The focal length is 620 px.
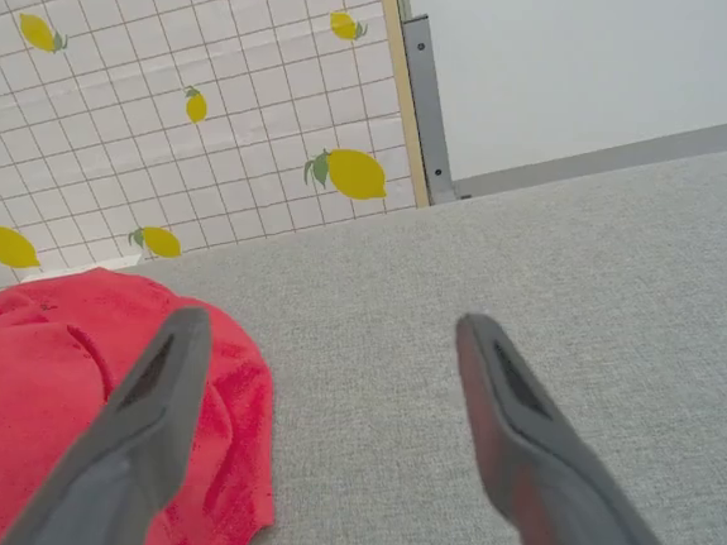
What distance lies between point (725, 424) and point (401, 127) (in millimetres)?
738

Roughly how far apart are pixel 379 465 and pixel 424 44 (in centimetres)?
89.2

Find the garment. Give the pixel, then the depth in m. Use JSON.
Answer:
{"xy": [6, 450], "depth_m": 0.181}

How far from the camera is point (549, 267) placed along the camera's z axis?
343 millimetres

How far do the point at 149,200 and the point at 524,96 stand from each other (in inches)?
25.65

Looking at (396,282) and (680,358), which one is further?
(396,282)

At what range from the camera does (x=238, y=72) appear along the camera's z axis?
2.864ft

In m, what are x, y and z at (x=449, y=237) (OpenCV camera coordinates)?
(0.053, -0.022, 0.400)

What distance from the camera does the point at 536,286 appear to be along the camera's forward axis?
1.077 ft

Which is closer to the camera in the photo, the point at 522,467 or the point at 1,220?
the point at 522,467

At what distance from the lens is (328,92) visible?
0.890m

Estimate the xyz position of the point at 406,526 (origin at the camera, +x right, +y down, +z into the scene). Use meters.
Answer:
(0.015, 0.088, 0.219)

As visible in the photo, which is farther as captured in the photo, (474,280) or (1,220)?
(1,220)

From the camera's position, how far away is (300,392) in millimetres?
287

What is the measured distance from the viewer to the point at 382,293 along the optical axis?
34.8 cm

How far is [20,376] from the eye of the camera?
0.199m

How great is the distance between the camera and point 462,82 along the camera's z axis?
1.076m

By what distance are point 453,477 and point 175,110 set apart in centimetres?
79.7
